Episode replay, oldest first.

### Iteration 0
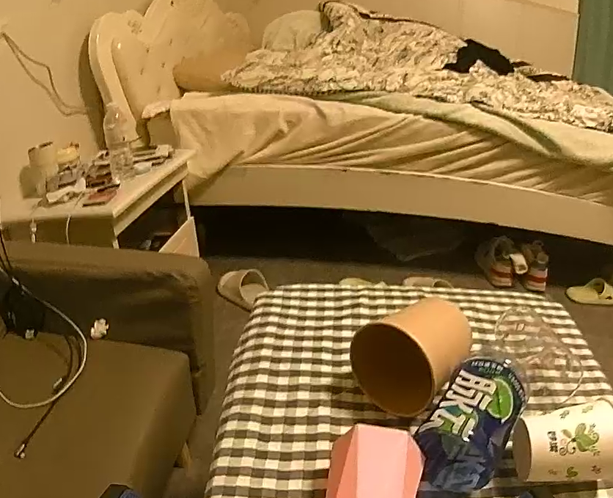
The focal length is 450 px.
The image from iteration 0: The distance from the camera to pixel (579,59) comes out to 2.38 metres.

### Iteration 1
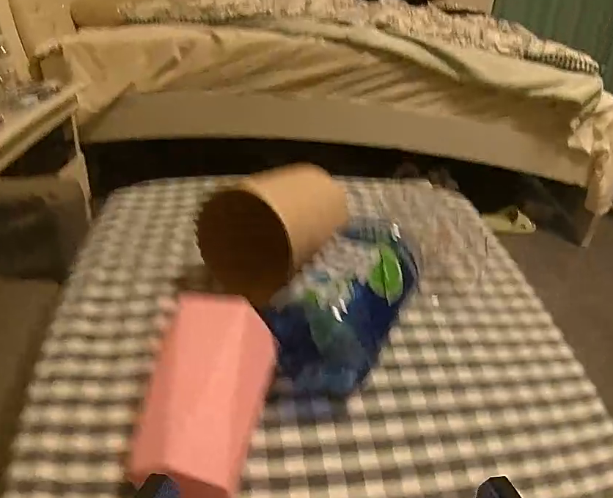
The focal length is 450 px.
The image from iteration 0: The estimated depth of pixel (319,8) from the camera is 1.90 metres.

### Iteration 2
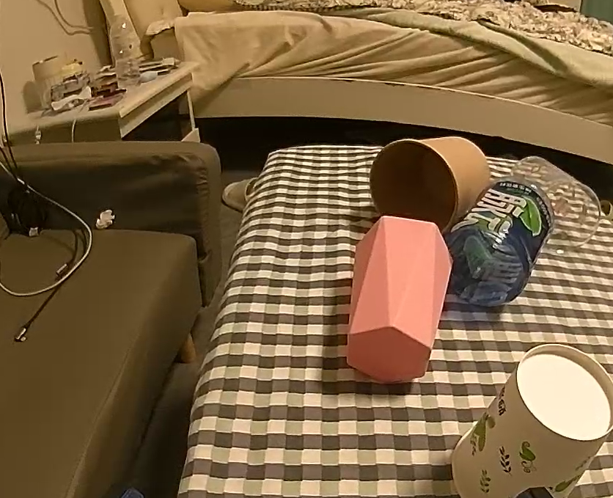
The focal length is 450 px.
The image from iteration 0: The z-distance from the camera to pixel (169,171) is 1.21 metres.
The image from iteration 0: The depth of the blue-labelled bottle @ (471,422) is 0.28 metres.
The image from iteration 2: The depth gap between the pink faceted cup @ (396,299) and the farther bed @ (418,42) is 1.02 metres.
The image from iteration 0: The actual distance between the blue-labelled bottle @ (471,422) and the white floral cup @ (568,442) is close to 0.08 metres.
